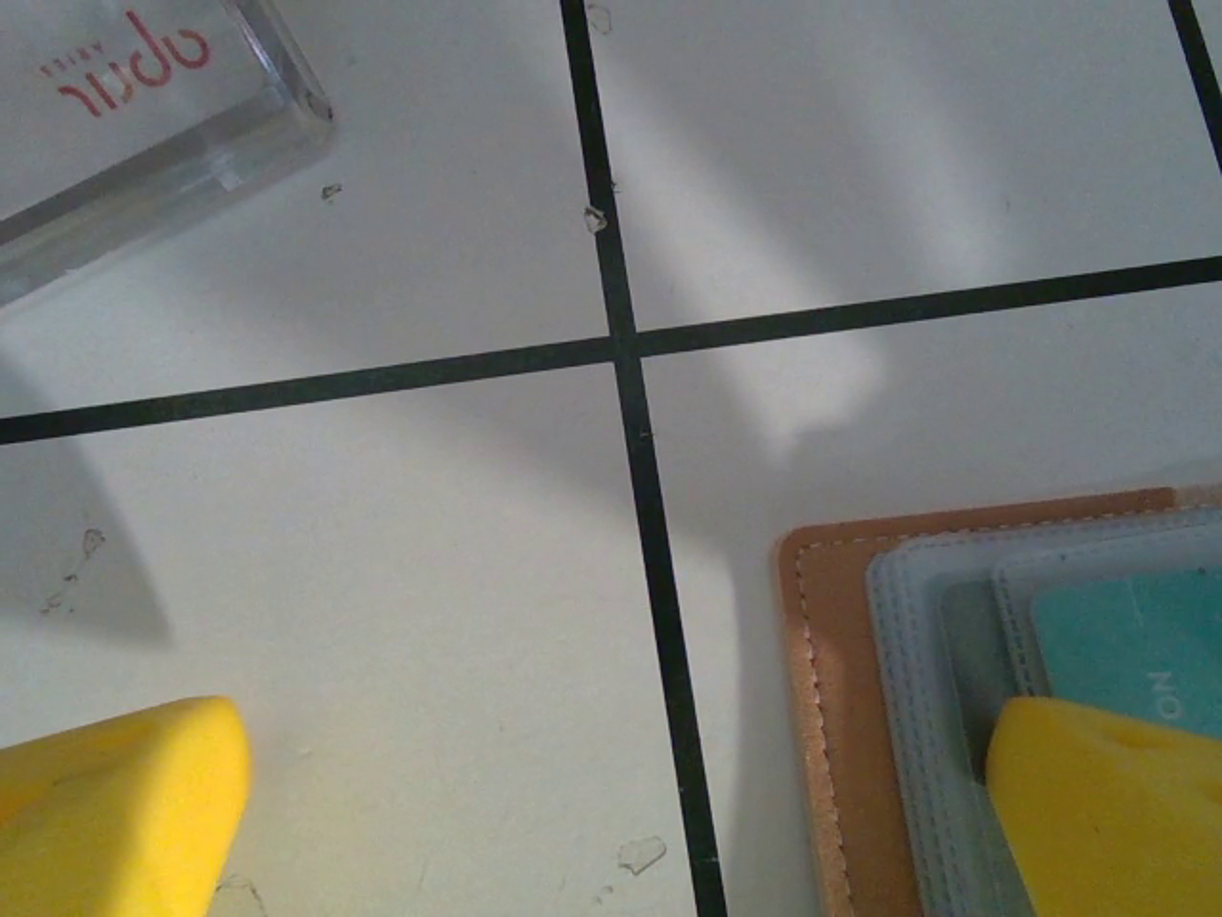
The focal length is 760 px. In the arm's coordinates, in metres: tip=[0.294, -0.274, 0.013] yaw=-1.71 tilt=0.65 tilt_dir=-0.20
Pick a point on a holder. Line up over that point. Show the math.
Holder: pixel (831, 726)
Going straight down, the gripper lands at: (615, 726)
Offset right in the image ≈ 0.029 m
Offset up in the image ≈ 0.000 m
Image right, in the arm's axes = (cos(yaw), sin(yaw)) = (cos(-1.71), sin(-1.71)) = (-0.139, -0.990)
Image up, in the arm's axes = (-sin(yaw), cos(yaw)) = (0.990, -0.139)
Move = offset right × image right + offset up × image up = 0.029 × (-0.139, -0.990) + 0.000 × (0.990, -0.139) = (-0.004, -0.029) m
Goal = tip + move = (0.294, -0.274) + (-0.004, -0.029) = (0.290, -0.303) m
Distance to move = √((-0.004)² + (-0.029)²) = 0.029 m
Lined up to begin with (within 0.02 m)? 0.029 ≥ 0.02, so no
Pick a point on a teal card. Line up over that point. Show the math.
Teal card: pixel (1146, 640)
Going straight down, the gripper lands at: (615, 726)
Offset right in the image ≈ 0.065 m
Offset up in the image ≈ 0.011 m
Image right, in the arm's axes = (cos(yaw), sin(yaw)) = (cos(-1.71), sin(-1.71)) = (-0.139, -0.990)
Image up, in the arm's axes = (-sin(yaw), cos(yaw)) = (0.990, -0.139)
Move = offset right × image right + offset up × image up = 0.065 × (-0.139, -0.990) + 0.011 × (0.990, -0.139) = (0.002, -0.066) m
Goal = tip + move = (0.294, -0.274) + (0.002, -0.066) = (0.296, -0.340) m
Distance to move = √(0.002² + (-0.066)²) = 0.066 m
Lined up to begin with (within 0.02 m)? 0.066 ≥ 0.02, so no
